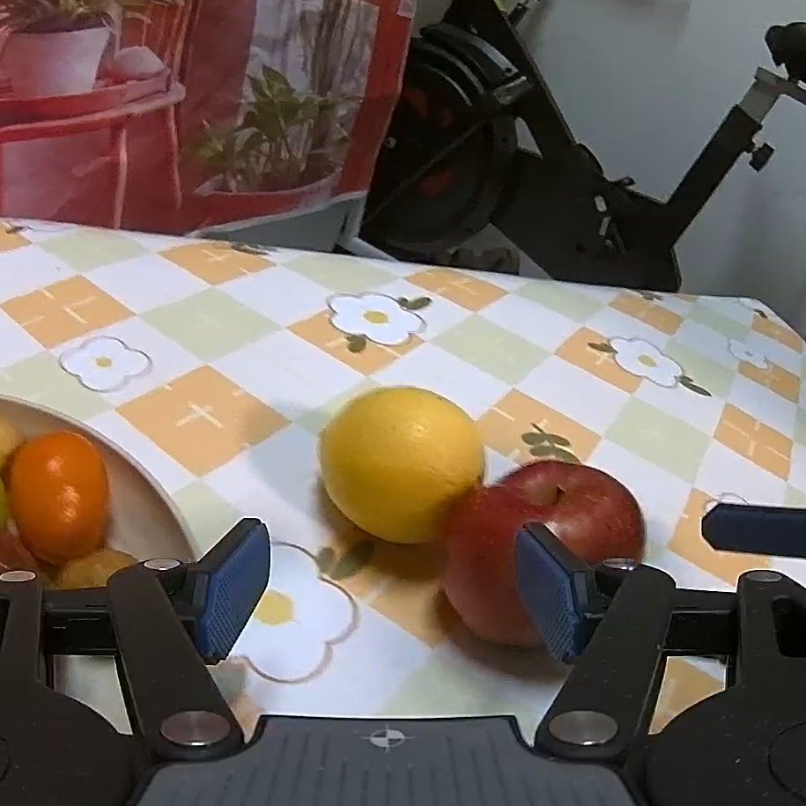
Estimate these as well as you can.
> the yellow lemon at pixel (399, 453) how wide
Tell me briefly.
5.2cm
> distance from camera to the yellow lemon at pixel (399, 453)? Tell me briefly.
Around 21.8cm.
